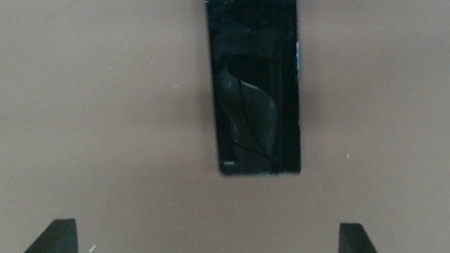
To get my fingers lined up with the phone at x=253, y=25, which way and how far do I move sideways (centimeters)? right 2.2 cm
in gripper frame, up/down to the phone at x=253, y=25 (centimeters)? up 7.3 cm
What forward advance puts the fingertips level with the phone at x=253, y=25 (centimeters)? about 19.9 cm
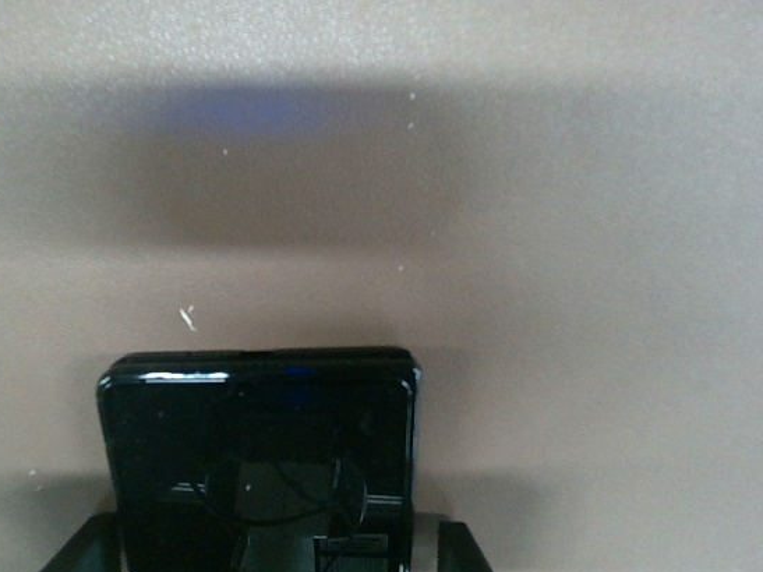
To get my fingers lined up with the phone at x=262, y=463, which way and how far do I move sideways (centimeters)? left 0.3 cm
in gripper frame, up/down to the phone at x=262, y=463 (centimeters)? up 3.5 cm
